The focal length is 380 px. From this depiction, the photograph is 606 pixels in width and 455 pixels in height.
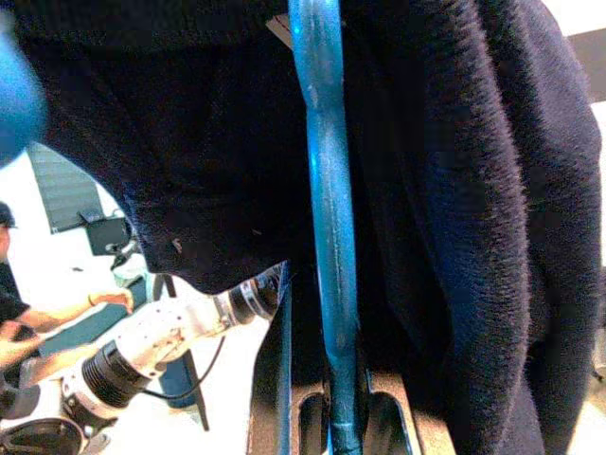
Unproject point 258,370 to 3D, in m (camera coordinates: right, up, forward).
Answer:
(-0.008, -0.027, 0.069)

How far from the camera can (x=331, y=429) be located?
0.227 feet

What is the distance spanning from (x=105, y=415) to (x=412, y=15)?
15.24 inches

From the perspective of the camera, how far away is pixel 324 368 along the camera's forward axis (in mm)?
66

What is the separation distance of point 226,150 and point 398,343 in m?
0.066

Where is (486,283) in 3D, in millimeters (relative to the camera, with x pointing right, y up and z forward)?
(29, -10, 61)

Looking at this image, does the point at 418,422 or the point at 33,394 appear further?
the point at 33,394

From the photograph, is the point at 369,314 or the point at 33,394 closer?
the point at 369,314

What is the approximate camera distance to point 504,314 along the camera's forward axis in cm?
6.2

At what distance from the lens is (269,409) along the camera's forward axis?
0.204 feet

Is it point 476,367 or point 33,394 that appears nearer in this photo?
point 476,367

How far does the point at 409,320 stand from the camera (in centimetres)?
7.7

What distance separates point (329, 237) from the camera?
6.2cm

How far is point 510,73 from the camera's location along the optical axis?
0.062 m

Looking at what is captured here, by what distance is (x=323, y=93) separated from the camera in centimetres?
6.1

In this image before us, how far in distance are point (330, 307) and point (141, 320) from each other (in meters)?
0.341

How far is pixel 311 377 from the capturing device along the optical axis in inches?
2.55

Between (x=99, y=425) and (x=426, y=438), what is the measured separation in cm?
36.5

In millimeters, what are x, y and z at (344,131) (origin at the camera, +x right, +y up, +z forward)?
(7, 15, 64)

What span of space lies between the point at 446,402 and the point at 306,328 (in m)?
0.028

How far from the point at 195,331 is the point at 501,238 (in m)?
0.321
